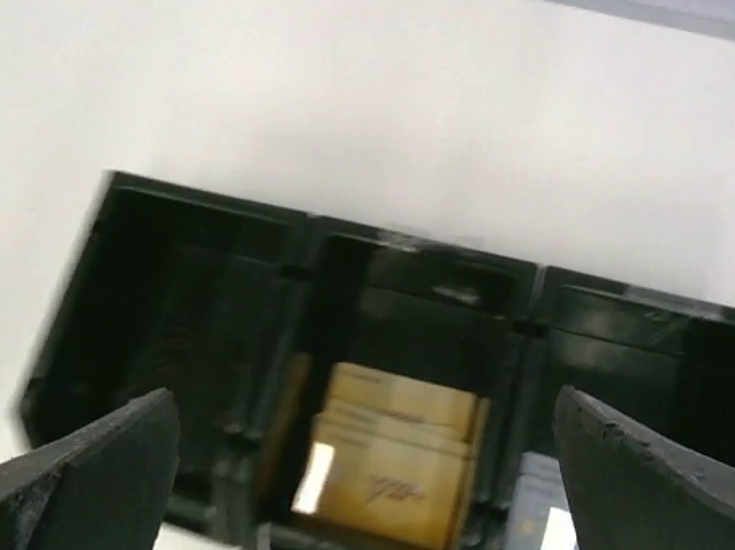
Would a rightward swipe starting at the flat grey credit card at (548, 531), as seen by the camera, head toward the orange-tan block at (390, 451)?
Answer:
no
If the aim is to nudge the orange-tan block at (390, 451) so it ends up nearer the flat grey credit card at (548, 531), should the gripper contact the orange-tan block at (390, 451) on its right or left side from the camera's perspective?
Answer:
left
